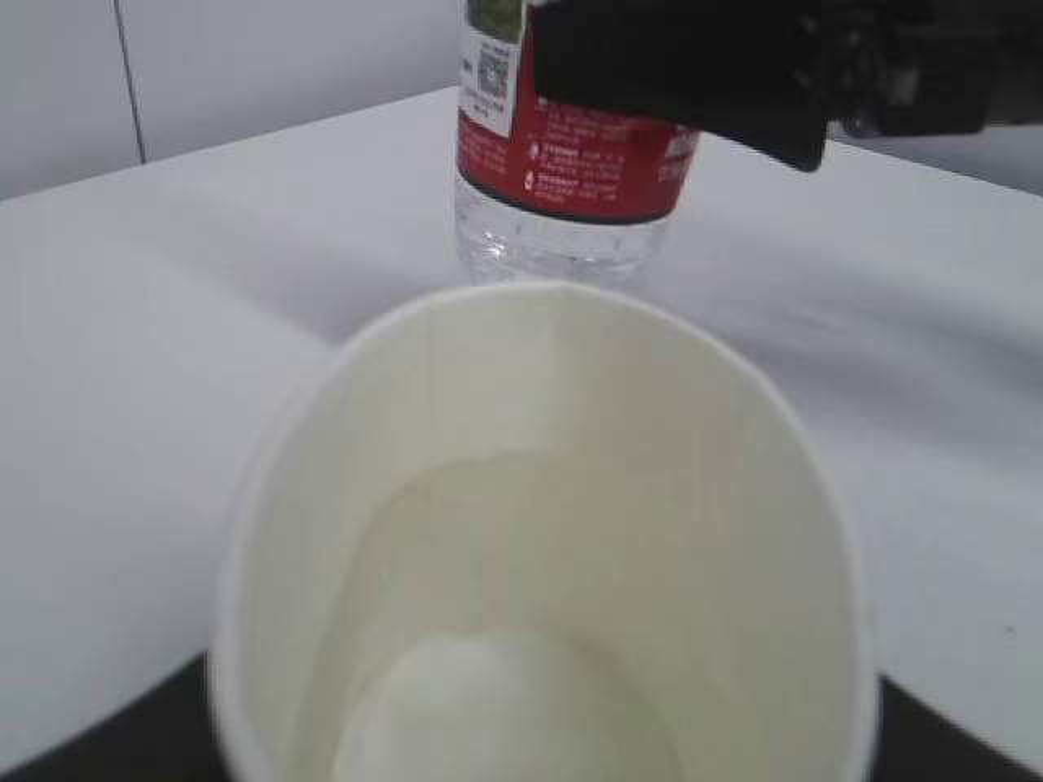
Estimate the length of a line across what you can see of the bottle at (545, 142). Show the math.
Real size ≈ 7.2 cm
Opposite edges: (459, 139), (695, 149)
Size in the image = √((695 − 459)² + (149 − 139)²) = 236 px
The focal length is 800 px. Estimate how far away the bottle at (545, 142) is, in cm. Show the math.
Depth = focal length × real size / size in the image = 800 × 7.2 / 236 = 24.4 cm
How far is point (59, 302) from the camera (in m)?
0.295
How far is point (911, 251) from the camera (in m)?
0.429
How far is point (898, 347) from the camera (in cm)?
33.2
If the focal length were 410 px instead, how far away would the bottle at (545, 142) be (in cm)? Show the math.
Depth = focal length × real size / size in the image = 410 × 7.2 / 236 = 12.5 cm
